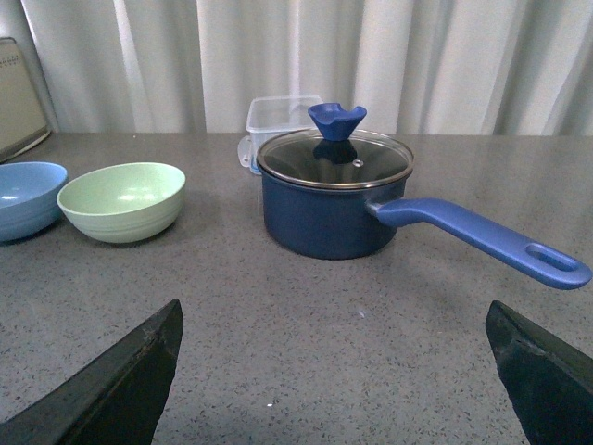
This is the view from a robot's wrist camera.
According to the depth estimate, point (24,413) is six centimetres from the camera.
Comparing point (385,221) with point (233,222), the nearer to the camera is point (385,221).
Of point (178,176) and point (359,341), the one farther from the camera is point (178,176).
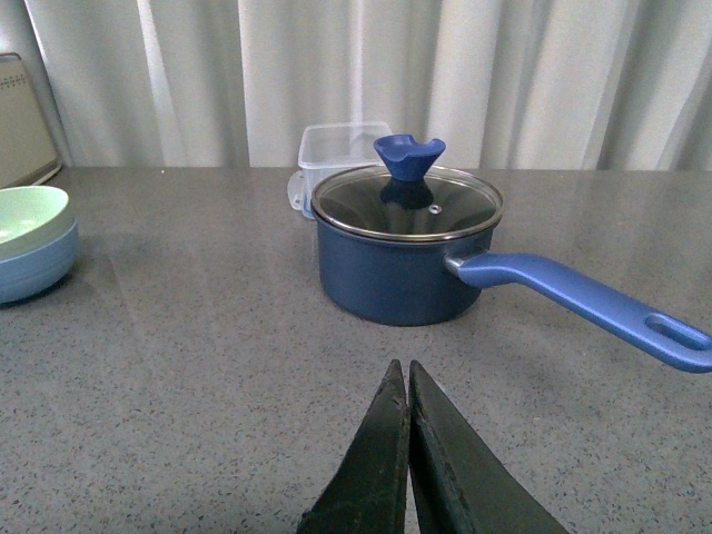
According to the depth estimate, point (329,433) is twenty-nine centimetres from the camera.
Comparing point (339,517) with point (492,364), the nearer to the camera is point (339,517).
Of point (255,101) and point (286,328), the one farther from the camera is point (255,101).
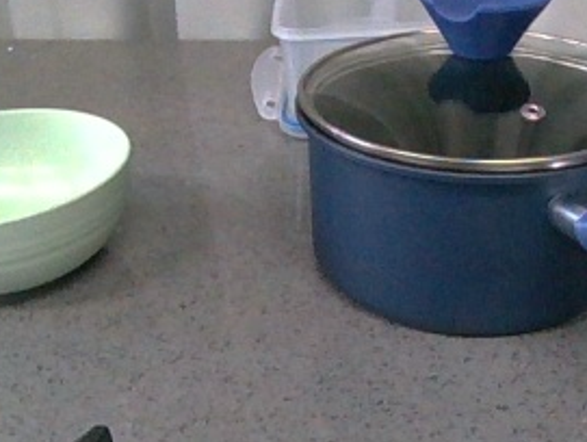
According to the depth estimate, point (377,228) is thirty-seven centimetres from the camera.
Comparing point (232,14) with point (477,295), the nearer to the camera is point (477,295).
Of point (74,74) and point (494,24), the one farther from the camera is point (74,74).
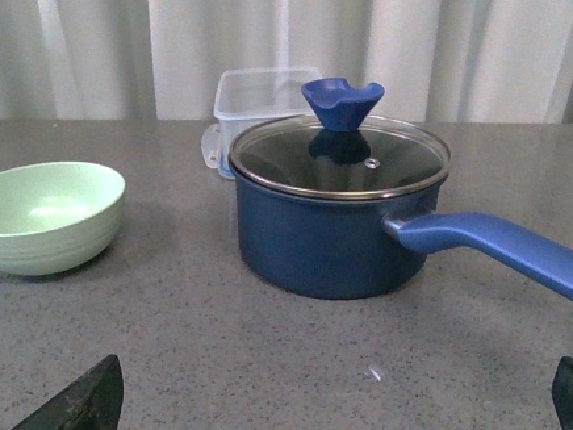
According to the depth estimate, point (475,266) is forty-three centimetres from the camera.
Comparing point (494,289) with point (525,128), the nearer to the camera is point (494,289).
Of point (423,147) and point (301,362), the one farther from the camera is point (423,147).
